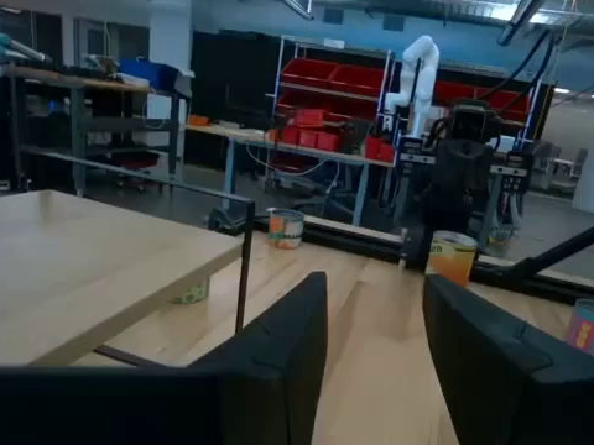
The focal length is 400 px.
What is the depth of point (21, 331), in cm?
15.9
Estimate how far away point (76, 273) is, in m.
0.21
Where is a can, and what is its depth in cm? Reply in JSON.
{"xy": [452, 249], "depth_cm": 58.2}
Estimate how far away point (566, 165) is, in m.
4.00
